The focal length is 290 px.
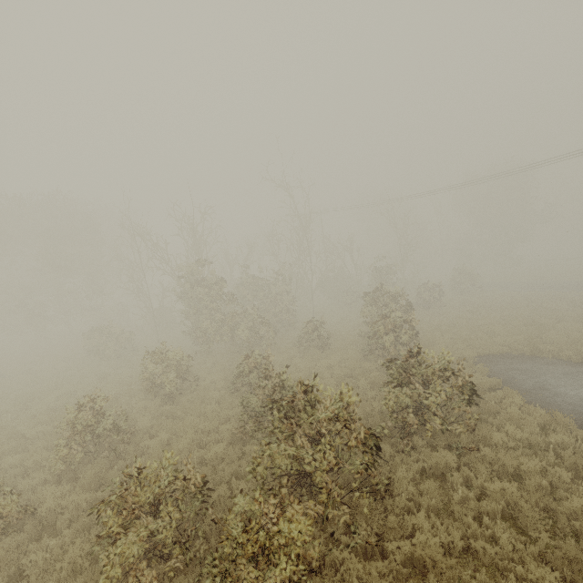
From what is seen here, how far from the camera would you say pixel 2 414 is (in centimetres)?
1378

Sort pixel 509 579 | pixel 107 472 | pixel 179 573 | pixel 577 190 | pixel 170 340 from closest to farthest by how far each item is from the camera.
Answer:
pixel 509 579 < pixel 179 573 < pixel 107 472 < pixel 170 340 < pixel 577 190

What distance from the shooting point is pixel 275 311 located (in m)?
22.1

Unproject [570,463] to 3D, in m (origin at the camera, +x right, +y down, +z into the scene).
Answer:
(6.69, 4.12, 6.99)

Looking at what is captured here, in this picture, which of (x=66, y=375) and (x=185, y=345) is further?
(x=185, y=345)

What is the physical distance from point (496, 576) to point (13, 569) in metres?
9.30

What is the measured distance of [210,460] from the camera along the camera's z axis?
8734 millimetres

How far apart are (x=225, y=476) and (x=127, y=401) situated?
299 inches

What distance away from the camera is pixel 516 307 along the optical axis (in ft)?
77.3

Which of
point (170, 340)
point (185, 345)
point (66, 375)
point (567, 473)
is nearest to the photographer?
point (567, 473)

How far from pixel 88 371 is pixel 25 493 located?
37.5ft

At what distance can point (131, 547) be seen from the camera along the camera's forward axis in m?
4.88

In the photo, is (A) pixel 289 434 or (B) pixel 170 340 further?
(B) pixel 170 340

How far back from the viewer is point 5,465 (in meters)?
9.34

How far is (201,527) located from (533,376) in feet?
45.1

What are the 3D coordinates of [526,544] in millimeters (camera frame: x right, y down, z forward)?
(4405, 4729, 5453)

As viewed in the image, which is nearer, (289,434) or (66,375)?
(289,434)

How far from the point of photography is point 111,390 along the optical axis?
14.8 meters

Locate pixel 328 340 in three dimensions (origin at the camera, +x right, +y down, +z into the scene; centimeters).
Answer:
(228, 301, 1800)

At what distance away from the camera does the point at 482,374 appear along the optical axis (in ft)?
41.2
